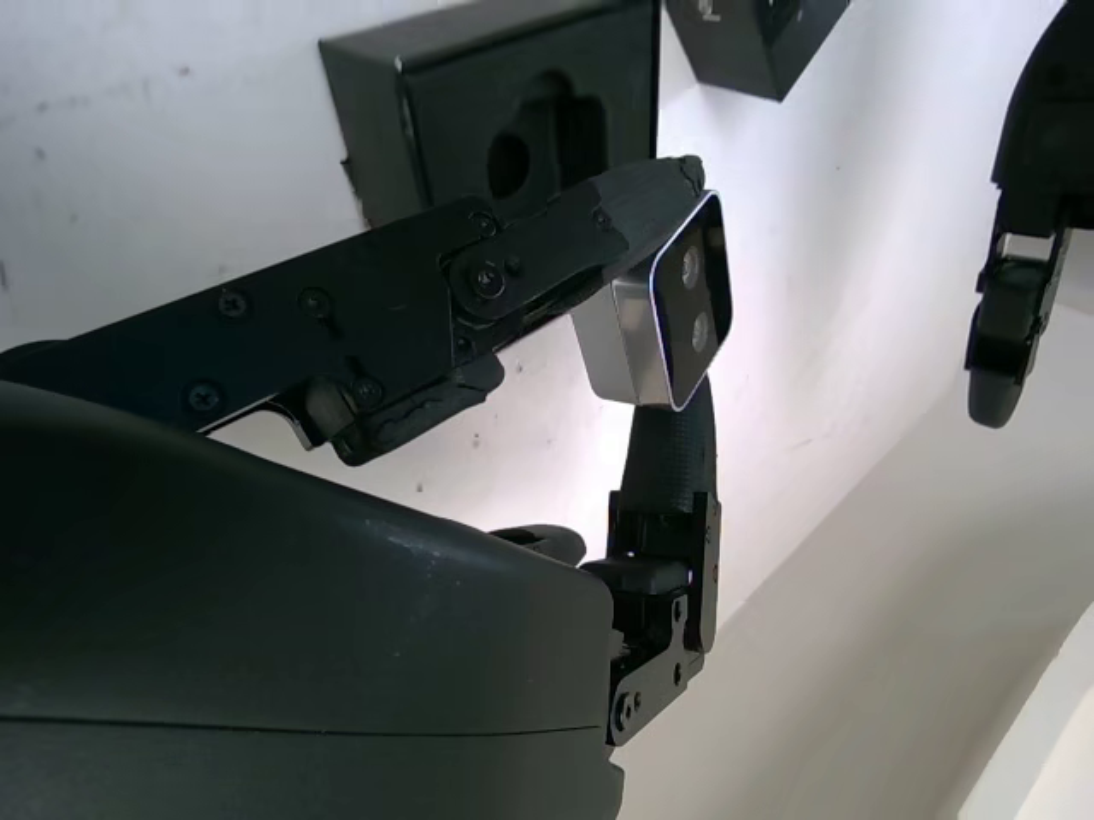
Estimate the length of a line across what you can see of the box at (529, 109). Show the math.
True size ≈ 9.3 cm
Edges: (338, 116), (656, 105)
Size in the image = √((656 − 338)² + (116 − 105)²) = 318 px
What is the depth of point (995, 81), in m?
0.47
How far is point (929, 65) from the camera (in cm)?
39.6
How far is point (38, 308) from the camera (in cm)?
15.6
